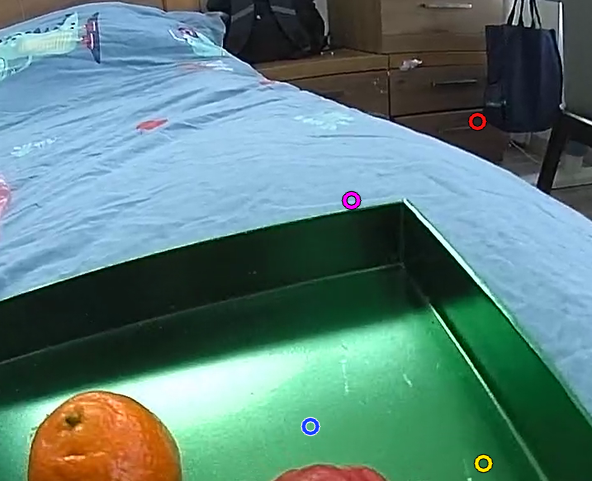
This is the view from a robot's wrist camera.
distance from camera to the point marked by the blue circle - 16 centimeters
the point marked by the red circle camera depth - 165 centimeters
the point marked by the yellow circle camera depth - 13 centimeters
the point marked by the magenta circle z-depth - 30 centimeters
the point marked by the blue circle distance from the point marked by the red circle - 169 centimeters
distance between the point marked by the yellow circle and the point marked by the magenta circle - 19 centimeters
